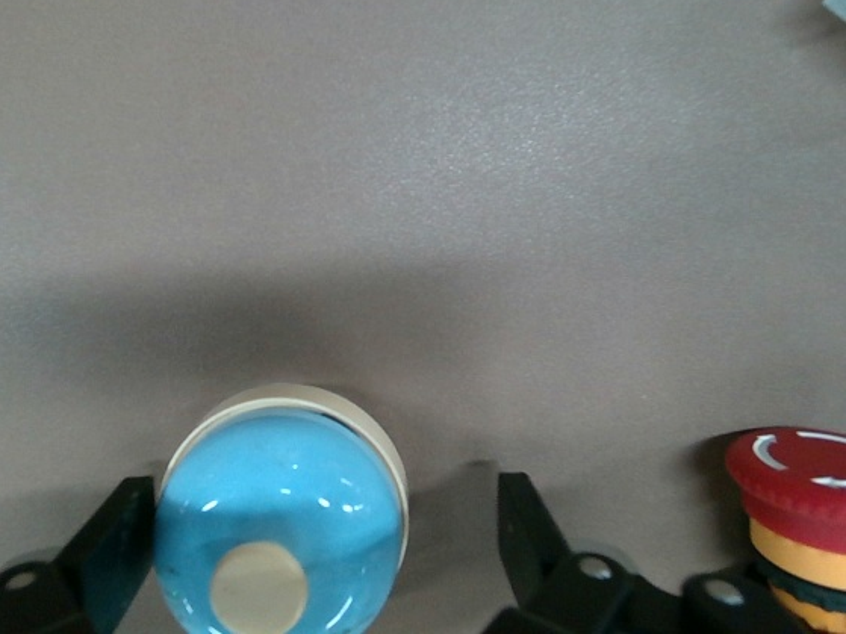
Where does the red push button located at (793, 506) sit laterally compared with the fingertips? I'd say 10.4 cm to the right.
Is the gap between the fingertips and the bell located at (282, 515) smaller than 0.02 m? no
